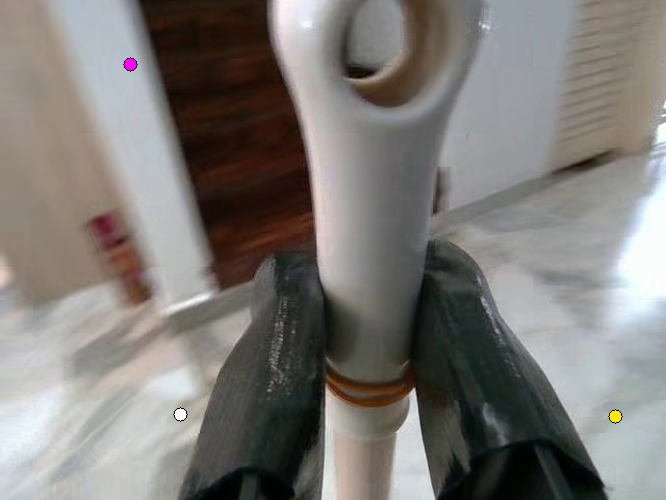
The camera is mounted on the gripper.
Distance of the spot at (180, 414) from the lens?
104.8 cm or so.

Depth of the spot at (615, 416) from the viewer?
That's 93.0 cm.

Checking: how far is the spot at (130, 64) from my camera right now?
Looks like 96.0 cm.

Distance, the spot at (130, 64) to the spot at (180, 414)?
The distance is about 83.9 cm.

